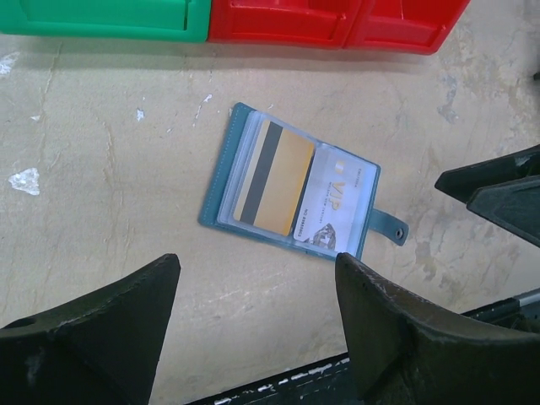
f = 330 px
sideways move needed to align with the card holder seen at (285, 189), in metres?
0.019 metres to the right
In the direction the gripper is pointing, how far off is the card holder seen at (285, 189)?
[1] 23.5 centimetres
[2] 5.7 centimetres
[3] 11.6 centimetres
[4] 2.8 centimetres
3
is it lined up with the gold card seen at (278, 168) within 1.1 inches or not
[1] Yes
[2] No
2
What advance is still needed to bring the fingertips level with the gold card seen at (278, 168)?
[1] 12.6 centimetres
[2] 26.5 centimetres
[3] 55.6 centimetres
1
